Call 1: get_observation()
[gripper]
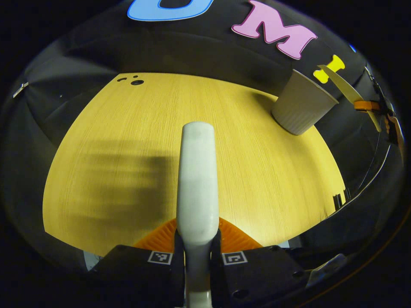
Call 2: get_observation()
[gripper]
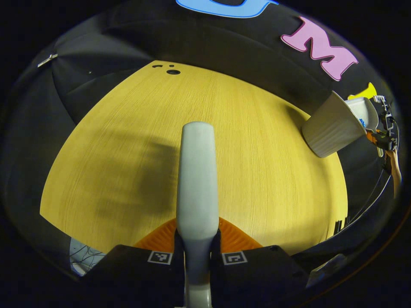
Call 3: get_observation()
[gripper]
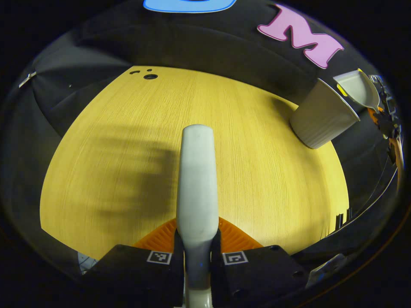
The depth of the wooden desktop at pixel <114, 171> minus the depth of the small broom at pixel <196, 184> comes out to 10 cm.
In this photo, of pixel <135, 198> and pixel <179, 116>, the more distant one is pixel <179, 116>.
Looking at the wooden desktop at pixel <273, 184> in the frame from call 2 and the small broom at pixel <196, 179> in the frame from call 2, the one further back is the wooden desktop.
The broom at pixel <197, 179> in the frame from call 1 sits 12 cm from the camera.
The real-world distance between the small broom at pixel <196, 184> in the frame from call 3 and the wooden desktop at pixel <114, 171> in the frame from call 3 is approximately 19 cm.
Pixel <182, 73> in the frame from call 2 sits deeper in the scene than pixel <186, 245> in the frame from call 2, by 36 cm.
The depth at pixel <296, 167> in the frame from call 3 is 33 cm.
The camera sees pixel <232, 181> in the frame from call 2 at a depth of 26 cm.
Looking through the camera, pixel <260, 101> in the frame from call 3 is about 48 cm away.
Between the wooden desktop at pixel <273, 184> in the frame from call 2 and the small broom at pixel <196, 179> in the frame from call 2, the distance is 24 cm.
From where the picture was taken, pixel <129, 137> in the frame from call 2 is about 24 cm away.
